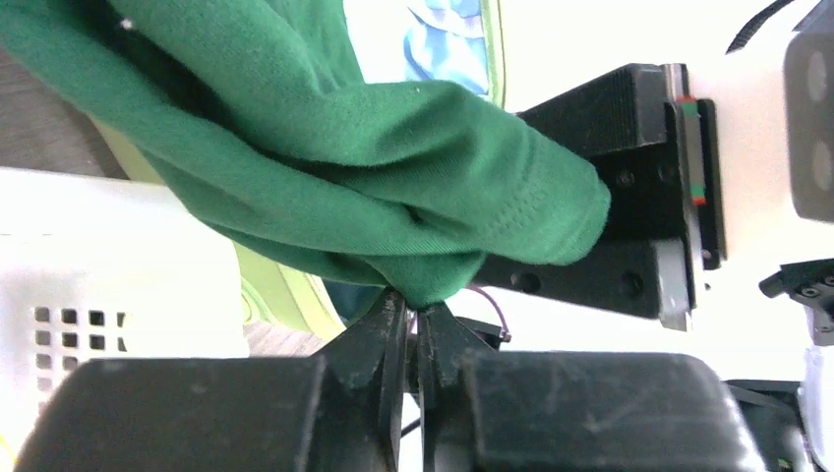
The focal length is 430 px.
In the left-right direction, the green garment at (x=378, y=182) is displaced from the claw by 0.7cm left.
The sideways correction needed to align the end effector with the white basket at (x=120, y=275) is 11.8cm left.
The estimated depth of the white basket from the camera is 17.1cm.
The range from the camera to the green garment is 10.8cm.
